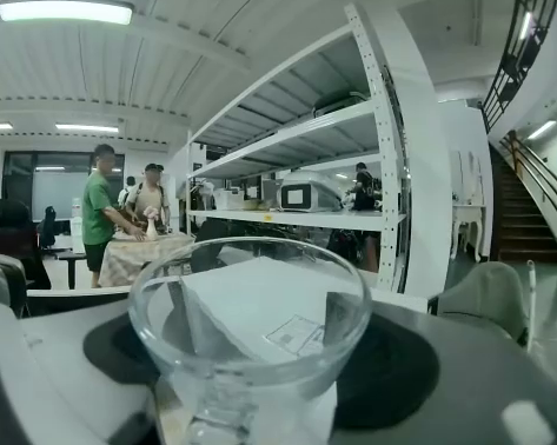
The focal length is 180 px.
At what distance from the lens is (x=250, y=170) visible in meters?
1.673

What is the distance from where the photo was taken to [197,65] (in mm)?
1610

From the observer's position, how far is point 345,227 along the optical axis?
0.666 metres

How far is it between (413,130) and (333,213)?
651 millimetres

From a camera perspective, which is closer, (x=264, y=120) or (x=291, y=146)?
(x=291, y=146)

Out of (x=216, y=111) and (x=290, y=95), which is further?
(x=216, y=111)

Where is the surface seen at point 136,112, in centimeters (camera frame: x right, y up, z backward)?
(-247.8, 193.1, -219.5)

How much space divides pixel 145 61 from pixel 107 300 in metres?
2.666

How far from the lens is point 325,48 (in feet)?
2.067

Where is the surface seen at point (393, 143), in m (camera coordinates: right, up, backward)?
(0.394, 0.257, -0.519)

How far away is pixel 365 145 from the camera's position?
1.028m

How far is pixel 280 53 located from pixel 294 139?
4.659 feet

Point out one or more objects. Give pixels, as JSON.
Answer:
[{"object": "cup", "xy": [250, 316]}]

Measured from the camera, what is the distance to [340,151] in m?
1.156

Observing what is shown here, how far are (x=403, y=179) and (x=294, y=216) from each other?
28.15 inches

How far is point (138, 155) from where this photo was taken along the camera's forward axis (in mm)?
3460

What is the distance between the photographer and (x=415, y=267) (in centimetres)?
84.7
